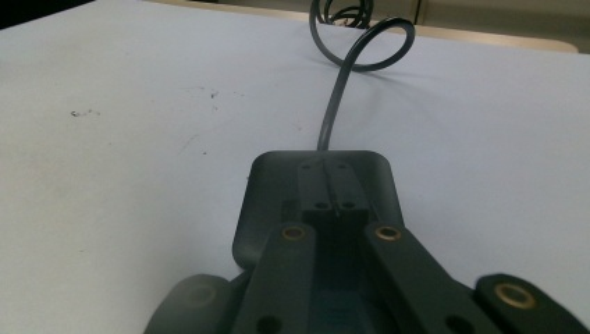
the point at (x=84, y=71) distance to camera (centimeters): 35.1
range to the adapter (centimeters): 8.4
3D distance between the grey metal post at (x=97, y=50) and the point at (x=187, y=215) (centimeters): Grey metal post not visible.
